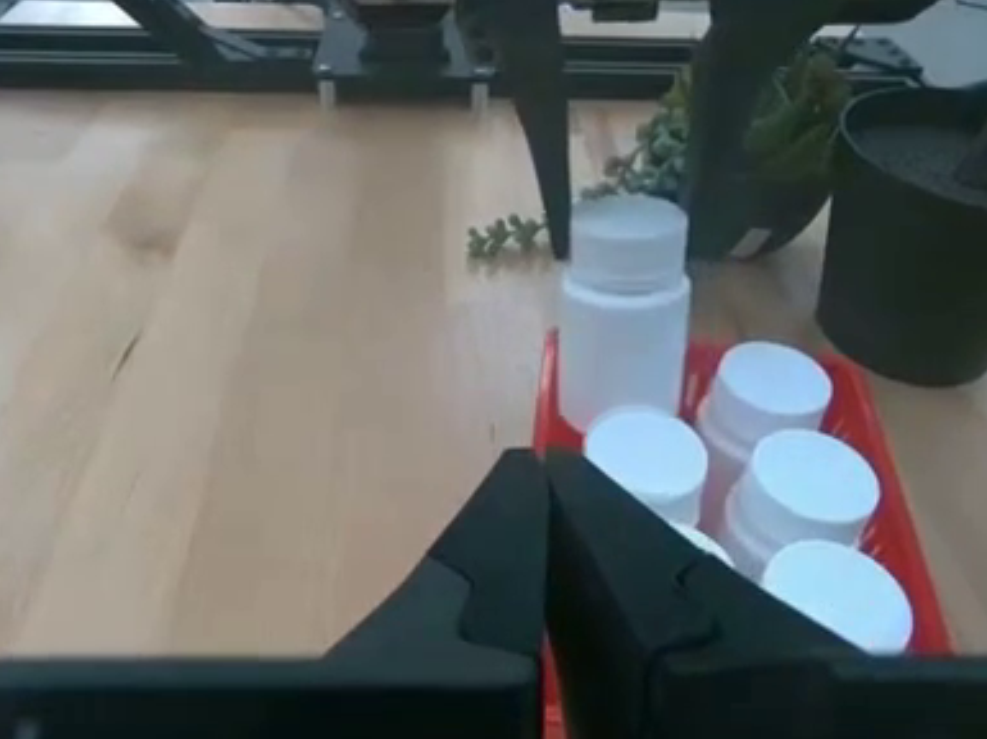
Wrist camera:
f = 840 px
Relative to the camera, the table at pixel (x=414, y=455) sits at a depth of 34 cm.
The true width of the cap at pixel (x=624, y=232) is 3 cm.
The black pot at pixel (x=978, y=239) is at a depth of 32 cm.
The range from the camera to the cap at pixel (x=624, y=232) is 24 cm.
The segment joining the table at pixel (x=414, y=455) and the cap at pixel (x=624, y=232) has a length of 14 cm.
